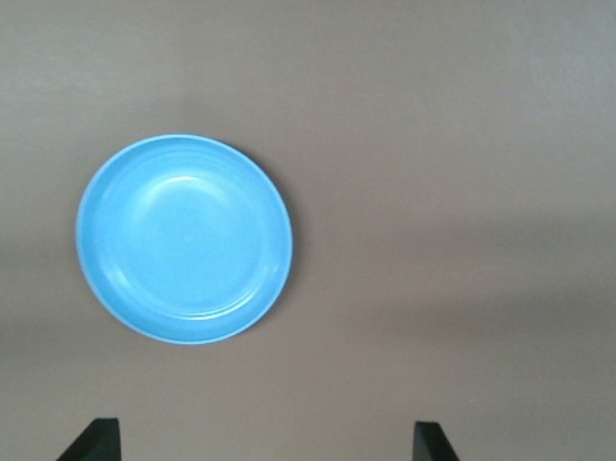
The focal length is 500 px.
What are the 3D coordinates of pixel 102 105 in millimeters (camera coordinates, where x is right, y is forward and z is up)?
(-190, 460, 115)

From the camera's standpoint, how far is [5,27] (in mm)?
450

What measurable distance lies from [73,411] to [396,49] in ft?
1.590

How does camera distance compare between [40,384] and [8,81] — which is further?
[40,384]

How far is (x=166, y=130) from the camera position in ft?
1.521

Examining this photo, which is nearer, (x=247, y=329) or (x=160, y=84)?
(x=160, y=84)

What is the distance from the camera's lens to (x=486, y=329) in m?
0.489

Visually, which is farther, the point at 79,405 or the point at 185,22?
the point at 79,405

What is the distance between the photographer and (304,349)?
1.629 ft

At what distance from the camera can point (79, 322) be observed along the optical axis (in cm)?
49.6

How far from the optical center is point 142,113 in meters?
0.461

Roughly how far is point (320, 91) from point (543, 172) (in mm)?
219

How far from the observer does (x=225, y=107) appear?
45.9 centimetres

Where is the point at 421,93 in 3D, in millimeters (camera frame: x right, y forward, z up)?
(102, 454, 124)

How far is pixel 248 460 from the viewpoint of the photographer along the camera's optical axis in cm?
51.8

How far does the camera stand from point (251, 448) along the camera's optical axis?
0.515 meters

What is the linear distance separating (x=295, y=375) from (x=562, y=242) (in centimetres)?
29.2

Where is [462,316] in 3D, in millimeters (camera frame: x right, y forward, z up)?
(152, 488, -85)

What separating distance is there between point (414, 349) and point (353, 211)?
6.04 inches

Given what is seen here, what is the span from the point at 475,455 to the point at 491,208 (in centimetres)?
25.9

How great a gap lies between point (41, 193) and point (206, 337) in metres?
0.210
